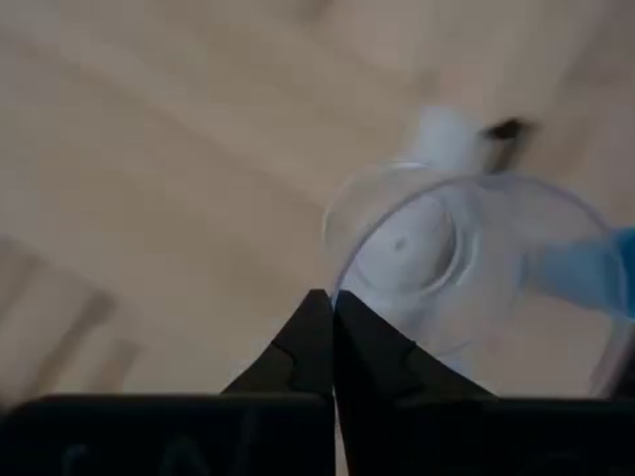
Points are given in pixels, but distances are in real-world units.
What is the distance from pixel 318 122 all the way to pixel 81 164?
133 millimetres

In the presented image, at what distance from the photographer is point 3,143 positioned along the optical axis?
0.22 meters

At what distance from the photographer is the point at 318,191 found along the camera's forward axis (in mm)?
250

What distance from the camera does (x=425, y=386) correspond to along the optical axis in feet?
0.20

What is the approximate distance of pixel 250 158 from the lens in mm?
242

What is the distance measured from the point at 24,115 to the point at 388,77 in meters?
0.21

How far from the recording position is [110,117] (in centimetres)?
22.8

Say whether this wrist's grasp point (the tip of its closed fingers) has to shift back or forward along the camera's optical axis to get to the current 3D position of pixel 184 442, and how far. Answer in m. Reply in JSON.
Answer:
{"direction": "back", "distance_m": 0.076}

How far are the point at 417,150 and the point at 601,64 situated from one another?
337 millimetres

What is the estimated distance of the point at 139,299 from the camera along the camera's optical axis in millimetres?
229

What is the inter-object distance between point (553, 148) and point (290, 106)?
328 millimetres

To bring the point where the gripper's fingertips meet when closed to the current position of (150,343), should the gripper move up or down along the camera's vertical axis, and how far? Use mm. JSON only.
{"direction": "down", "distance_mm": 72}

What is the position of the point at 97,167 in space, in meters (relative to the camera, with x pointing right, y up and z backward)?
(-0.120, 0.038, -0.226)

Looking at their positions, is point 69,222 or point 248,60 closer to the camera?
point 69,222

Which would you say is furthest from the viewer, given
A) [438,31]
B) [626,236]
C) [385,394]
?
[438,31]

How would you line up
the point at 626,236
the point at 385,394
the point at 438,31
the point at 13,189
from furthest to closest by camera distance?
the point at 438,31 → the point at 626,236 → the point at 13,189 → the point at 385,394

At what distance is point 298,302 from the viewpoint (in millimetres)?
247

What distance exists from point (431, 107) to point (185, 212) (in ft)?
0.53

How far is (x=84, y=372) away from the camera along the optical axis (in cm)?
35.4

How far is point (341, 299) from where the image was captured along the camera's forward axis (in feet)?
0.32

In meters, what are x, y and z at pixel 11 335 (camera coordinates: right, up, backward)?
(-0.258, -0.082, -0.344)

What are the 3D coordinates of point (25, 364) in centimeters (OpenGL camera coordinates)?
(-24.7, -10.7, -34.5)

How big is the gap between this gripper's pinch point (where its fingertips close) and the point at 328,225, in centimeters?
13.8

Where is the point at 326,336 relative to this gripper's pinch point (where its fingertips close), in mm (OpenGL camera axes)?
(-3, 2, 32)

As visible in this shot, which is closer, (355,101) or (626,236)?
(355,101)

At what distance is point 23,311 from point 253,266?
24.1cm

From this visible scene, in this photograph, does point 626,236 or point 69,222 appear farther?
point 626,236
